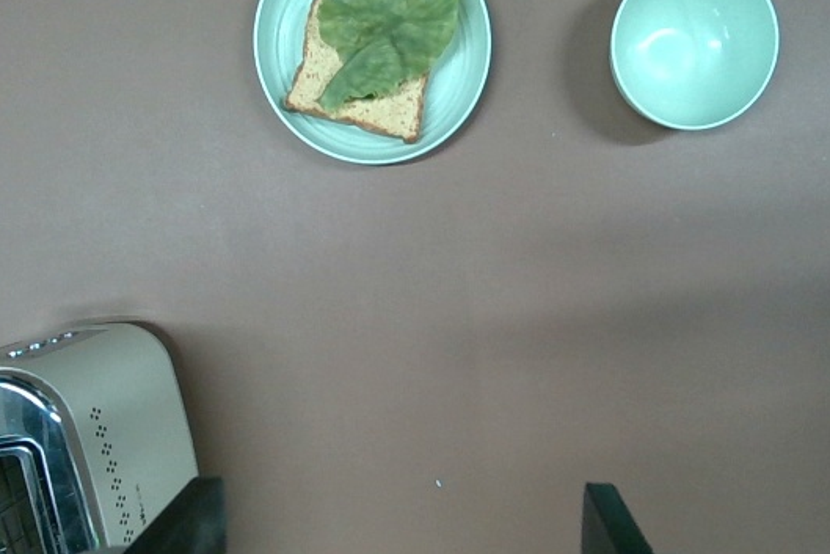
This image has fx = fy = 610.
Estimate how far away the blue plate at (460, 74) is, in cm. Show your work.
Physical span: about 20.0 cm
Edge pixels: (254, 41), (490, 41)
Span in the image = 490 - 254 = 236 px
Depth = focal length * physical span / span in the image = 610 * 20.0 / 236 = 51.7 cm
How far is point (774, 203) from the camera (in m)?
0.55
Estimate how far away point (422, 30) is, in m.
0.51
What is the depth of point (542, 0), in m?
0.53
